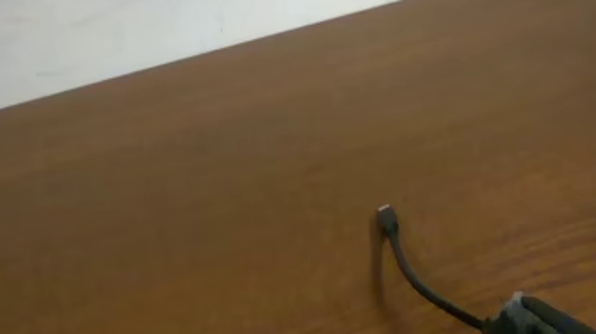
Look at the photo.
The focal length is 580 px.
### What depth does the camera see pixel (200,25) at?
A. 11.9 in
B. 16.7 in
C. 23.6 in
C

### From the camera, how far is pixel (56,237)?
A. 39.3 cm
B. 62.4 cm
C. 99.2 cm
A

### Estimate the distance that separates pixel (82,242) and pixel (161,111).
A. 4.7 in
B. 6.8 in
B

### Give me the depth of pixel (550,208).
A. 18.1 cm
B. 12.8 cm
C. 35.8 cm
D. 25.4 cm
C

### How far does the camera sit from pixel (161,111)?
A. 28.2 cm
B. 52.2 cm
B

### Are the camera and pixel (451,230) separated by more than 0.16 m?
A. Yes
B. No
A

